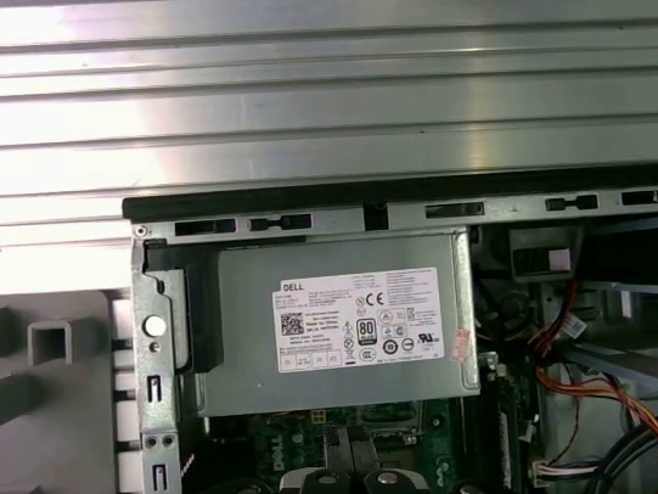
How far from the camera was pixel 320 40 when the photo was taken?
391 millimetres

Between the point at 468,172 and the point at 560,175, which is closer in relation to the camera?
the point at 560,175

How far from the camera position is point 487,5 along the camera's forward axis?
39.8 centimetres

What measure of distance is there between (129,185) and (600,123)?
15.16 inches

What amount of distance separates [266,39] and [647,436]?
389 mm

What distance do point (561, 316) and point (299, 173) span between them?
21.8 centimetres

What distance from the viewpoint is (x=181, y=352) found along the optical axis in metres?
0.21

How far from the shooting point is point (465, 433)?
0.36 m

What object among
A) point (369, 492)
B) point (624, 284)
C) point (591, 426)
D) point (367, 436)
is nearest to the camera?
point (369, 492)

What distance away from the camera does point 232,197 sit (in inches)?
8.44

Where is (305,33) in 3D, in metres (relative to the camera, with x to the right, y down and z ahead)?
(-0.019, -0.173, 0.391)

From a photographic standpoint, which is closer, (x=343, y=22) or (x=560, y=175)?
(x=560, y=175)

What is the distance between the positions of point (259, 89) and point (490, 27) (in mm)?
197

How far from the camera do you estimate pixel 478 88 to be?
0.40m

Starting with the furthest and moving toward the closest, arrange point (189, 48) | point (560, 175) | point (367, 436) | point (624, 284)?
point (189, 48), point (624, 284), point (560, 175), point (367, 436)

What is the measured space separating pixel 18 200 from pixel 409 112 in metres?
0.32

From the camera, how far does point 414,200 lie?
0.22m

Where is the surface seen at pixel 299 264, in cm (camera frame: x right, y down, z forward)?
(-1.4, 0.8, 22.3)

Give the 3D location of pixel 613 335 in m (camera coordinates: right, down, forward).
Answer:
(0.221, 0.069, 0.373)

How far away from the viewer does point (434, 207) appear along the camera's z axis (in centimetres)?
21.8

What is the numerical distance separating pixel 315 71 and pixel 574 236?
0.808ft

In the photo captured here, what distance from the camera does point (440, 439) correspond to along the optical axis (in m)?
0.36

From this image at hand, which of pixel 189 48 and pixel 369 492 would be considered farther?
pixel 189 48
